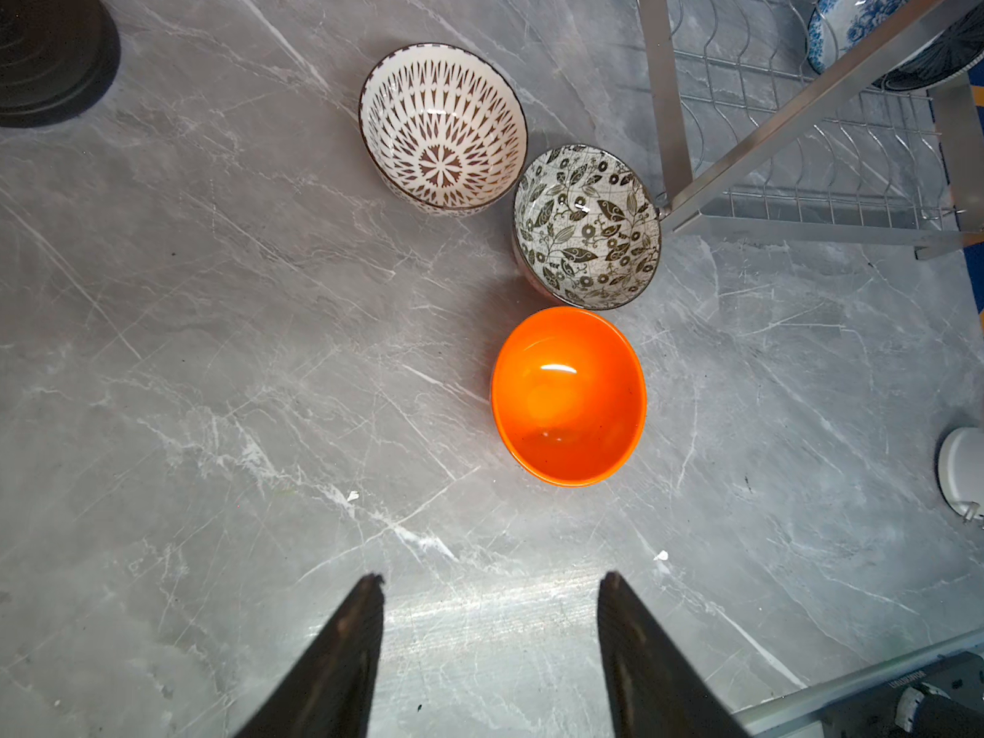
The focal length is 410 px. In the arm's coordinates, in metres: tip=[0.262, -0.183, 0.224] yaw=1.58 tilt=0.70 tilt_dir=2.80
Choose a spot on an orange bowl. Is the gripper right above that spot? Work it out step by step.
Orange bowl: at (567, 396)
Where the gripper would land: (411, 494)
Offset right in the picture ≈ 0.112 m
Offset up in the picture ≈ 0.066 m
Picture right, in the arm's axes = (cos(yaw), sin(yaw)) = (cos(1.58), sin(1.58)) = (-0.009, 1.000)
Picture up, in the arm's axes = (-sin(yaw), cos(yaw)) = (-1.000, -0.009)
Move = offset right × picture right + offset up × picture up = 0.112 × (-0.009, 1.000) + 0.066 × (-1.000, -0.009) = (-0.067, 0.111) m
Goal = tip + move = (0.262, -0.183) + (-0.067, 0.111) = (0.195, -0.072) m
Distance to move = √((-0.067)² + 0.111²) = 0.130 m
Lined up (within 0.02 m)? 0.130 ≥ 0.02, so no
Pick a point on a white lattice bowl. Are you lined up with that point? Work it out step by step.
White lattice bowl: at (441, 125)
Where the gripper would land: (411, 494)
Offset right in the picture ≈ 0.011 m
Offset up in the picture ≈ 0.259 m
Picture right, in the arm's axes = (cos(yaw), sin(yaw)) = (cos(1.58), sin(1.58)) = (-0.009, 1.000)
Picture up, in the arm's axes = (-sin(yaw), cos(yaw)) = (-1.000, -0.009)
Move = offset right × picture right + offset up × picture up = 0.011 × (-0.009, 1.000) + 0.259 × (-1.000, -0.009) = (-0.259, 0.009) m
Goal = tip + move = (0.262, -0.183) + (-0.259, 0.009) = (0.003, -0.174) m
Distance to move = √((-0.259)² + 0.009²) = 0.259 m
Lined up (within 0.02 m)? 0.259 ≥ 0.02, so no
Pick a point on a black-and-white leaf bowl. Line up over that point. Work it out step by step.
Black-and-white leaf bowl: at (588, 226)
Where the gripper would land: (411, 494)
Offset right in the picture ≈ 0.136 m
Offset up in the picture ≈ 0.200 m
Picture right, in the arm's axes = (cos(yaw), sin(yaw)) = (cos(1.58), sin(1.58)) = (-0.009, 1.000)
Picture up, in the arm's axes = (-sin(yaw), cos(yaw)) = (-1.000, -0.009)
Move = offset right × picture right + offset up × picture up = 0.136 × (-0.009, 1.000) + 0.200 × (-1.000, -0.009) = (-0.201, 0.134) m
Goal = tip + move = (0.262, -0.183) + (-0.201, 0.134) = (0.061, -0.049) m
Distance to move = √((-0.201)² + 0.134²) = 0.242 m
Lined up already (within 0.02 m)? 0.242 ≥ 0.02, so no
